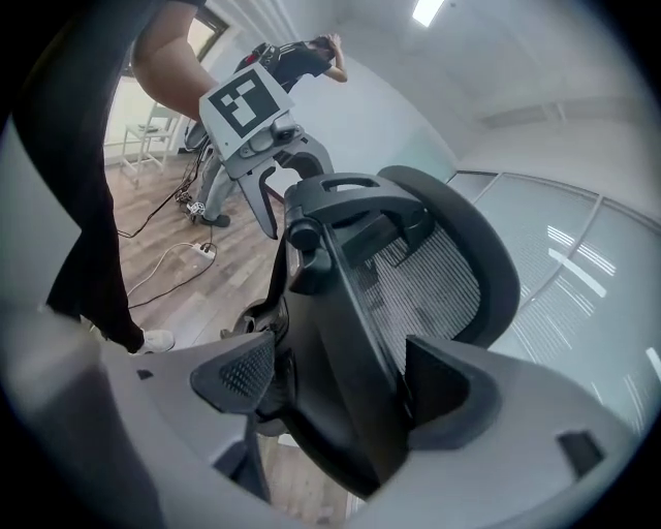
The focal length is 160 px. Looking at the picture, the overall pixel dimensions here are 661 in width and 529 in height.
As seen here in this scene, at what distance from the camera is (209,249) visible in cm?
98.4

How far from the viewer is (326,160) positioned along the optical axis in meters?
0.194

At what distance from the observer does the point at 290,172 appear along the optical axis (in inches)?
83.64

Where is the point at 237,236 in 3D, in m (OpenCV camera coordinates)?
(-0.906, -0.234, 1.307)

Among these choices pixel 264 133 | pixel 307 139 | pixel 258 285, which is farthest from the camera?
pixel 258 285

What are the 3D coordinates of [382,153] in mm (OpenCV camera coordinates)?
(664, -1482, 1844)

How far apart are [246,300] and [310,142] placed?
111.8 cm

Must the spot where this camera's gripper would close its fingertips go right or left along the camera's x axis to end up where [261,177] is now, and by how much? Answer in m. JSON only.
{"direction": "left", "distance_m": 0.079}

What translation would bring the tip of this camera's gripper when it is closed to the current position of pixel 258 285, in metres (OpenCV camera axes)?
(-0.600, 0.144, 1.066)

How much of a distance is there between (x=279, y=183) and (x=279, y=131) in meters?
2.489

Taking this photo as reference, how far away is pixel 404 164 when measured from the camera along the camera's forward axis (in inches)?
73.75

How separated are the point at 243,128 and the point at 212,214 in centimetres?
130.3

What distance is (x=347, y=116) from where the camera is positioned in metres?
1.650

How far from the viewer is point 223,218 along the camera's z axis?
1.210m

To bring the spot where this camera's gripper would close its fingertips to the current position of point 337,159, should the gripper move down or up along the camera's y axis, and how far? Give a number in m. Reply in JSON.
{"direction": "up", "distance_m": 1.481}

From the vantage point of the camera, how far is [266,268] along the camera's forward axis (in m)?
1.357

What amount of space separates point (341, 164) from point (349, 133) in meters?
0.448

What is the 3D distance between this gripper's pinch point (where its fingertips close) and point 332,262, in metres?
0.053

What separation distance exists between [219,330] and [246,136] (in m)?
1.009

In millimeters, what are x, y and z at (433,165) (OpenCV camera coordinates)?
(1416, -1366, 1807)

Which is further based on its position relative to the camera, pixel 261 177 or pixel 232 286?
pixel 232 286

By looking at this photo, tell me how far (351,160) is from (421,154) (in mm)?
1004

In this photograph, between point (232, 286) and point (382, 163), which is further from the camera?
point (382, 163)

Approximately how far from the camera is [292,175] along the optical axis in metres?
2.147

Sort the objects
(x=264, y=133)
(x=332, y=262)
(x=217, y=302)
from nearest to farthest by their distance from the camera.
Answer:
(x=332, y=262) < (x=264, y=133) < (x=217, y=302)

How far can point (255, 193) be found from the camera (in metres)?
0.161

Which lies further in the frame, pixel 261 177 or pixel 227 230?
pixel 227 230
